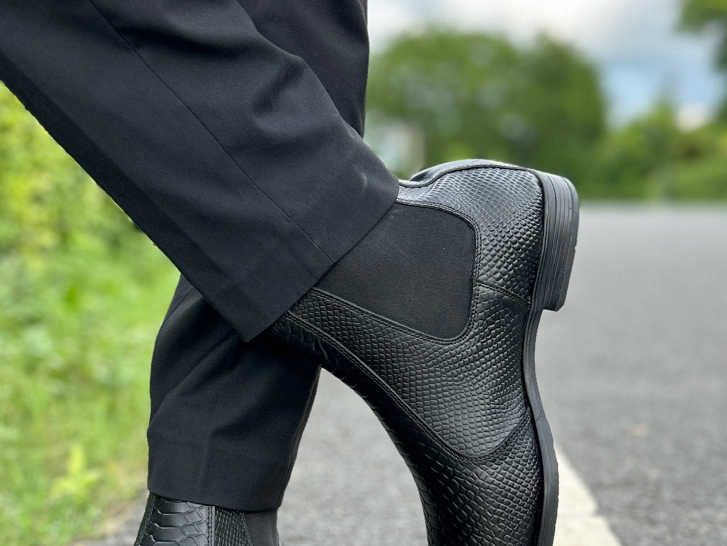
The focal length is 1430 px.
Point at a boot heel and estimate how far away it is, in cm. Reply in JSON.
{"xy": [556, 242], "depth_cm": 84.4}
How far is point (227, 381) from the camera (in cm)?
82.6
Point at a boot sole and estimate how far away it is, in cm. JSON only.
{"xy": [542, 300], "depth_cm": 85.1}
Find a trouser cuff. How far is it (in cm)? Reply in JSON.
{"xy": [215, 476], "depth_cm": 83.1}
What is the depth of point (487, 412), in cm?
82.9
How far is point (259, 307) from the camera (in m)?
0.784
